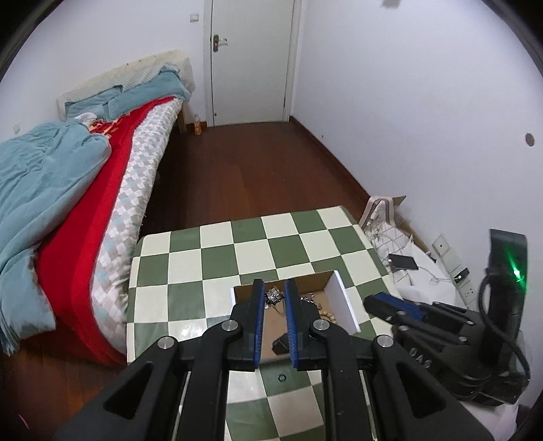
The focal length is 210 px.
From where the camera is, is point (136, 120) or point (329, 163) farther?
point (329, 163)

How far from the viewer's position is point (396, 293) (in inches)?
15.03

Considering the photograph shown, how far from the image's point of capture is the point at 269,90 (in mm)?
1832

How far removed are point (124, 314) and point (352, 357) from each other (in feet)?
1.477

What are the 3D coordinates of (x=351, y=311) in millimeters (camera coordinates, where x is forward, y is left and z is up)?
(287, -120, -126)

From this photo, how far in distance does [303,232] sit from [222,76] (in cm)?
195.4

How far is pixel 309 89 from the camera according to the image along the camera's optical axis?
1590 millimetres

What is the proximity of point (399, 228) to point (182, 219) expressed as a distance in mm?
1127

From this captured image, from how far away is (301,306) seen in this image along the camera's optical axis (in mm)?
91

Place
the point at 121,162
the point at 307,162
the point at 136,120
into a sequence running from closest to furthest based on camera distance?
the point at 121,162 < the point at 136,120 < the point at 307,162

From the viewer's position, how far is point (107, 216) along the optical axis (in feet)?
1.412

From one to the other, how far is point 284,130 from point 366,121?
3.631ft

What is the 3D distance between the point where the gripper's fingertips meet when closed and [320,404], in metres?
0.280

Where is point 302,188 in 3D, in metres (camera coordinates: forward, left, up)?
(1.323, -0.190, 0.270)

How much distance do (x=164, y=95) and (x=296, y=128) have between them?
1.382 meters

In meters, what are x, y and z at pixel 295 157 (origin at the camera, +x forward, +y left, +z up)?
(1.596, -0.176, 0.579)

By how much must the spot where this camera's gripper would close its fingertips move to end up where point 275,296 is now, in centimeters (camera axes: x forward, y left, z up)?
(-0.1, -0.2, -0.8)

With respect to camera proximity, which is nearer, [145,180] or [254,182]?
[145,180]

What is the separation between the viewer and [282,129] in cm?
200.2

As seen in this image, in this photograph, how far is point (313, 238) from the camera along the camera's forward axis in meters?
0.471

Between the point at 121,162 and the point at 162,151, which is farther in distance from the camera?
the point at 162,151

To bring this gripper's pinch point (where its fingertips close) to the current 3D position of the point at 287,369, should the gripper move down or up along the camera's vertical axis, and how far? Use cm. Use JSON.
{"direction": "down", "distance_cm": 19.2}

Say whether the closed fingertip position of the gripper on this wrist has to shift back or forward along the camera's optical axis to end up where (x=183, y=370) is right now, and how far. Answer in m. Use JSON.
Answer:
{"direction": "back", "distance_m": 0.072}

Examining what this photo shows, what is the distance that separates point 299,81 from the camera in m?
1.718

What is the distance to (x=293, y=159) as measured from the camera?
5.143ft

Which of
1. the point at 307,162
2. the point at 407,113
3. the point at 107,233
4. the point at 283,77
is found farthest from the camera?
the point at 283,77

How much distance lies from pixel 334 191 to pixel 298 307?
1344 millimetres
